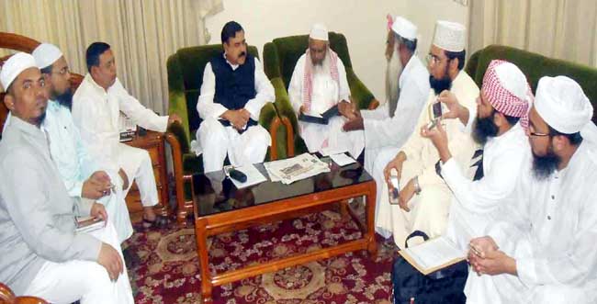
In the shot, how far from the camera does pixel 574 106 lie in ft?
6.68

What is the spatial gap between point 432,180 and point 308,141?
1323 millimetres

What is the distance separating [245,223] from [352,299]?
882mm

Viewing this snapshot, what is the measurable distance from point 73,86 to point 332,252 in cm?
212

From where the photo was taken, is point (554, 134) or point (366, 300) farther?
point (366, 300)

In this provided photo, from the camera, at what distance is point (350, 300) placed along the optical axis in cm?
303

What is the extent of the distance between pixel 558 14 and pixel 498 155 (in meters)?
1.54

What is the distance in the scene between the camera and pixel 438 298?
2.41 metres

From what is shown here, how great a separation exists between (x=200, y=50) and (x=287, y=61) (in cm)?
69

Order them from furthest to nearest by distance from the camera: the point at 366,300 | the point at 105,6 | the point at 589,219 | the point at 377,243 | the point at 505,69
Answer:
the point at 105,6 > the point at 377,243 > the point at 366,300 > the point at 505,69 > the point at 589,219

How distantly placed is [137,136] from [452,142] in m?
2.10

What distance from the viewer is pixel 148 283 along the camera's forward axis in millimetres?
3252

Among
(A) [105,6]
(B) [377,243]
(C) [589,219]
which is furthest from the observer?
(A) [105,6]

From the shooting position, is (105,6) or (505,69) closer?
(505,69)

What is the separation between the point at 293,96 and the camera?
4387 millimetres

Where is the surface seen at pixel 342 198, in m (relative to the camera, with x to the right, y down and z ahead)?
(0.24, 0.26, 3.17)

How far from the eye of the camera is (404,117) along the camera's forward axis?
3.57 metres

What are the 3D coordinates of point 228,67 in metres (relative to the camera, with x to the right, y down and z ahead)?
(-0.52, -0.62, 4.19)

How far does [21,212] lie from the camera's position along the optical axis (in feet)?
7.22

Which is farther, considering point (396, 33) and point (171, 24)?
point (171, 24)

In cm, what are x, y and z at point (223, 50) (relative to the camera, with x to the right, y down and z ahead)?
(-58, -79, 441)

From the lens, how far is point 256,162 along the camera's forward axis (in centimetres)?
396

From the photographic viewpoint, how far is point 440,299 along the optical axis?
2.41 metres
